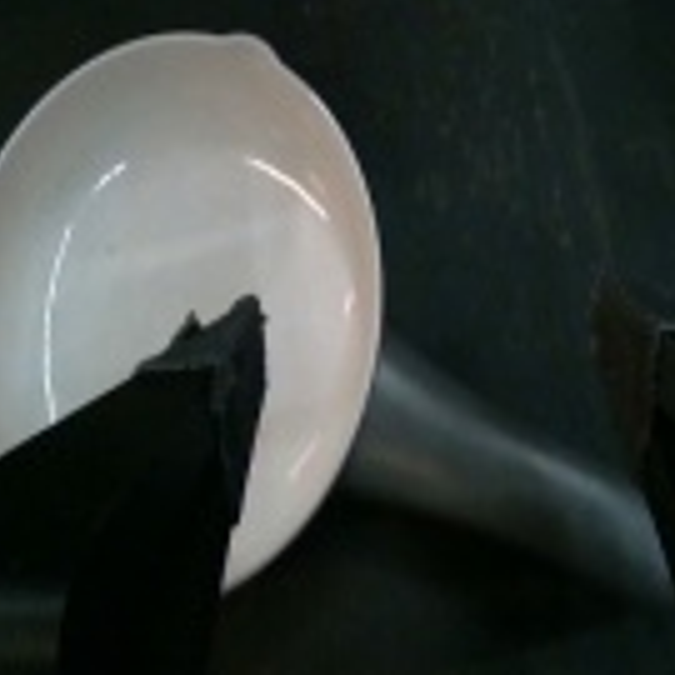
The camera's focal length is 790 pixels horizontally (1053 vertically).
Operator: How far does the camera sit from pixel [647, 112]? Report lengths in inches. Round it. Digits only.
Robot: 9
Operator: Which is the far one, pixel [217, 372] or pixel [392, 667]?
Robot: pixel [392, 667]
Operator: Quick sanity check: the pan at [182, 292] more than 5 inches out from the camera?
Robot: yes
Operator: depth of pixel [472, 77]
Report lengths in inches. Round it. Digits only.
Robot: 9
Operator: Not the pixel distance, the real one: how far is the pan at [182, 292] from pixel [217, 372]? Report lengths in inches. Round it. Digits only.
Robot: 5
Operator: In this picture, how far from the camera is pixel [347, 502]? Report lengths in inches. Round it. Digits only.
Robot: 9
